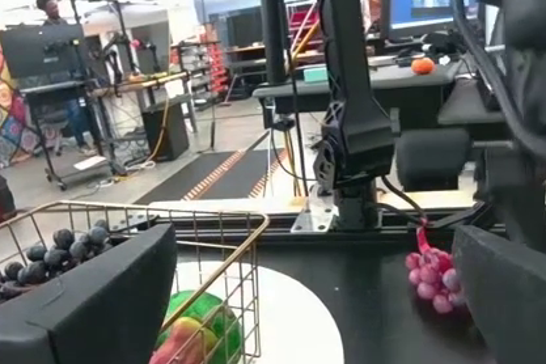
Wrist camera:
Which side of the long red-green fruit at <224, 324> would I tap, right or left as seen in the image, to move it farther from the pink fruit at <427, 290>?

right

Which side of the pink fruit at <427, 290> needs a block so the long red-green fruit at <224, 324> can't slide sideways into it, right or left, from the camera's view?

left

